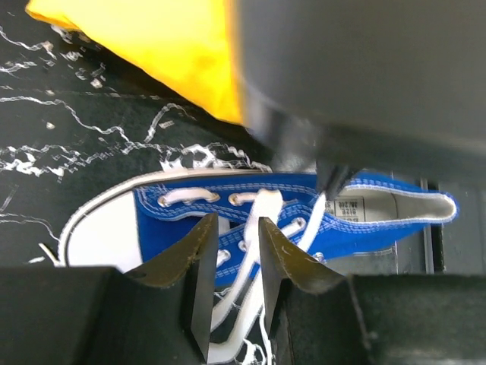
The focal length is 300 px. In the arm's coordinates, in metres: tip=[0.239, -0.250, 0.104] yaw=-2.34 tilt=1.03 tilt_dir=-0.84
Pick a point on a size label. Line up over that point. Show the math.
Size label: pixel (348, 208)
Going straight down, the gripper lands at: (234, 225)
Error right in the picture: about 0.094 m
Error up in the picture: about 0.016 m
Picture right, in the arm's axes = (cos(yaw), sin(yaw)) = (cos(-2.34), sin(-2.34)) = (-0.696, -0.718)
Picture up, in the arm's axes = (-sin(yaw), cos(yaw)) = (0.718, -0.696)
Move = error right * picture right + error up * picture up = 0.094 * (-0.696, -0.718) + 0.016 * (0.718, -0.696) = (-0.054, -0.079) m
Goal = tip + move = (0.239, -0.250) + (-0.054, -0.079) = (0.185, -0.329) m
Length of the move = sqrt((-0.054)^2 + (-0.079)^2) = 0.096 m
Already lined up (within 0.02 m)? 0.096 >= 0.02, so no
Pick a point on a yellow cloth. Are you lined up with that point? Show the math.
Yellow cloth: pixel (175, 39)
Going straight down, the gripper lands at: (234, 225)
Error right in the picture: about -0.044 m
Error up in the picture: about 0.135 m
Picture right, in the arm's axes = (cos(yaw), sin(yaw)) = (cos(-2.34), sin(-2.34)) = (-0.696, -0.718)
Picture up, in the arm's axes = (-sin(yaw), cos(yaw)) = (0.718, -0.696)
Move = error right * picture right + error up * picture up = -0.044 * (-0.696, -0.718) + 0.135 * (0.718, -0.696) = (0.128, -0.062) m
Goal = tip + move = (0.239, -0.250) + (0.128, -0.062) = (0.367, -0.312) m
Length of the move = sqrt(0.128^2 + (-0.062)^2) = 0.142 m
Lined up (within 0.02 m)? 0.142 >= 0.02, so no
